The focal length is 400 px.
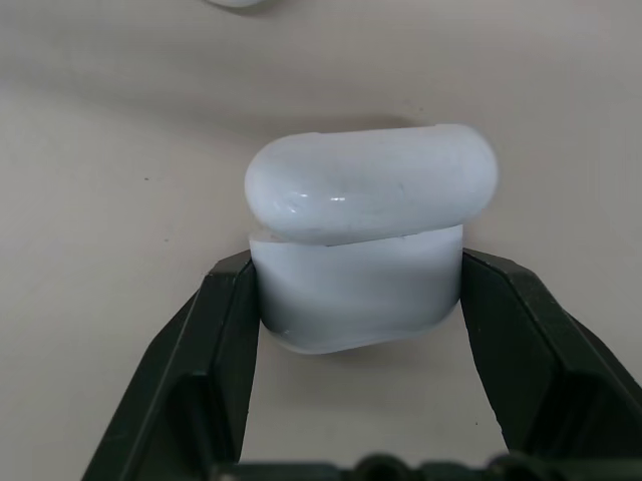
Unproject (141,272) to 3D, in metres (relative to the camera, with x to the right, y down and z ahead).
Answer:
(-0.043, 0.007, 0.093)

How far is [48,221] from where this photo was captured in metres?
0.093

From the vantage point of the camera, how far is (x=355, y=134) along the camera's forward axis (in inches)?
3.27

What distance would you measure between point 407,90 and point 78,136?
0.258 feet

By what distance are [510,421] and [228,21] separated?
103 mm

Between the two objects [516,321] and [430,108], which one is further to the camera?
[430,108]

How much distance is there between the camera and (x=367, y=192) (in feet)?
0.241

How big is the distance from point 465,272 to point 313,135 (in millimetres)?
46

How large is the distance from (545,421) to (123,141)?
4.08 inches

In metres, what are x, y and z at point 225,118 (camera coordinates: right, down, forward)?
(-0.022, -0.029, 0.091)

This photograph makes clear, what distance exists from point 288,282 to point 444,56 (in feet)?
0.218

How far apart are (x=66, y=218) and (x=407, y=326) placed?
0.085 meters

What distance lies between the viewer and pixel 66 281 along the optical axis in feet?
0.310

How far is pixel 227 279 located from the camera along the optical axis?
0.263ft

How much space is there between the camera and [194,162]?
9.2cm

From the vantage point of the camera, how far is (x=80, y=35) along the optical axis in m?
0.087

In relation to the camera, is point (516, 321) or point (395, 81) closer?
point (516, 321)

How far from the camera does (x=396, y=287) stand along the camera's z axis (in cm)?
8.5

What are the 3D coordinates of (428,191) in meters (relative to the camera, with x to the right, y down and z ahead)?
(0.021, -0.010, 0.075)

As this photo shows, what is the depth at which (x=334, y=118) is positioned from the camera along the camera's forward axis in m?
0.091
